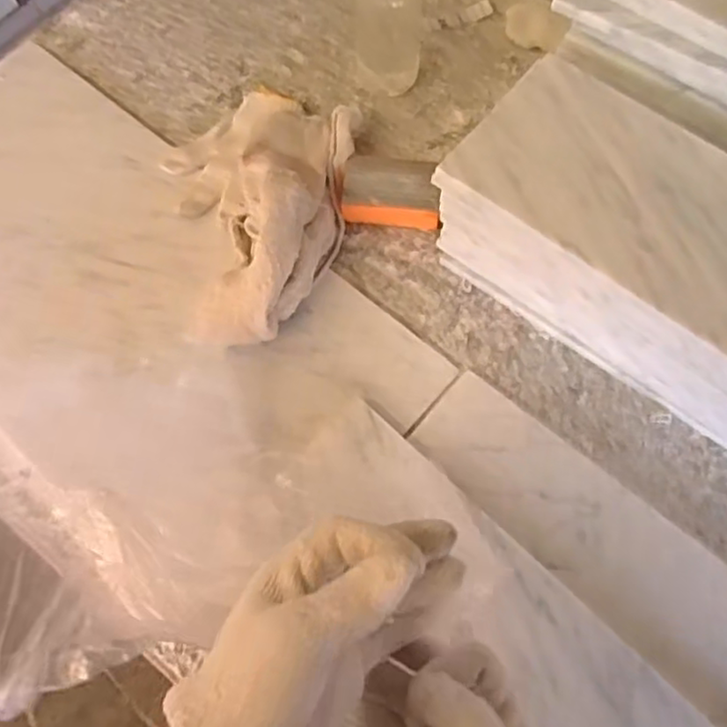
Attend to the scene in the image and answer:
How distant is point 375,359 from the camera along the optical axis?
0.601 meters

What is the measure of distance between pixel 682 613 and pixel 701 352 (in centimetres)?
20.8

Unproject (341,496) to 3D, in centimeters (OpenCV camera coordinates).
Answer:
(-1.7, 10.5, 53.8)

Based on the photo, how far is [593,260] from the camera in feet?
1.594

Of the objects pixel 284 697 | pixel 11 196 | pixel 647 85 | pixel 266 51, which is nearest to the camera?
pixel 284 697

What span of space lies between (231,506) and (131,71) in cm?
51.3

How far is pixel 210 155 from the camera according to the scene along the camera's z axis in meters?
0.688

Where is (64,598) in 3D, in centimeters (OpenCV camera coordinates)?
(-16.4, 12.8, 37.4)

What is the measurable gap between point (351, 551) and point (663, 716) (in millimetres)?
323

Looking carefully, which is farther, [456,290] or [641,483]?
[456,290]

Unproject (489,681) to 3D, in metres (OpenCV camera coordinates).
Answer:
(0.064, 0.162, 0.348)

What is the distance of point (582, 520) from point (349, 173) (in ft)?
1.238

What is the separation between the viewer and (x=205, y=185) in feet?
2.212

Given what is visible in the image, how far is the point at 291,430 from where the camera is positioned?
1.869ft

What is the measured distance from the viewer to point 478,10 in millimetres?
784

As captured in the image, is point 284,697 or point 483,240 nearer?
point 284,697

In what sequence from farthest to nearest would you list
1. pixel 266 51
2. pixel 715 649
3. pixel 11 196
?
pixel 266 51 → pixel 11 196 → pixel 715 649

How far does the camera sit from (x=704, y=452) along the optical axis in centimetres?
57.9

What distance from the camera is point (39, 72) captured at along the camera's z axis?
0.748m

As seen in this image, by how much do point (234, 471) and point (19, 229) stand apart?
1.107ft

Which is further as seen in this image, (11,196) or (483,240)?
(11,196)

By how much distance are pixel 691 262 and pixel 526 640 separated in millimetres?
299

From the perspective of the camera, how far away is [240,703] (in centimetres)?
26.0
